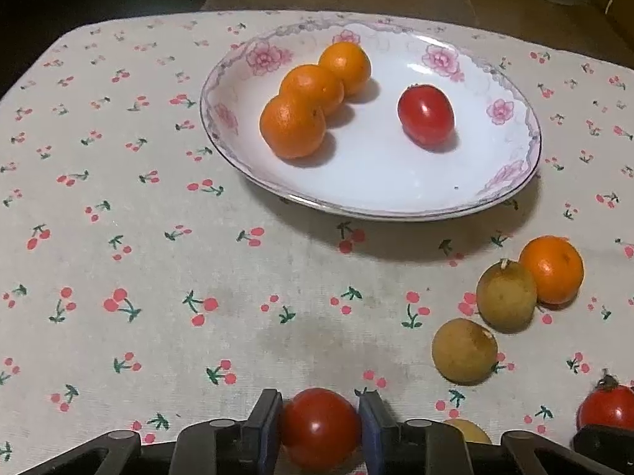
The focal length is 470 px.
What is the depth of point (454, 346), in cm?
17.6
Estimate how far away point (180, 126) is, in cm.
26.2
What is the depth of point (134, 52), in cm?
31.1
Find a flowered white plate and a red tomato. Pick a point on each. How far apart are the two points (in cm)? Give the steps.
Flowered white plate: pixel (368, 169), depth ≈ 24.1 cm
Red tomato: pixel (319, 425), depth ≈ 14.0 cm
Difference across the image ≈ 11.0 cm
Depth difference = 24.1 - 14.0 = 10.1 cm
Straight-line distance = sqrt(difference across the image^2 + depth difference^2) = sqrt(11.0^2 + 10.1^2) = 14.9 cm
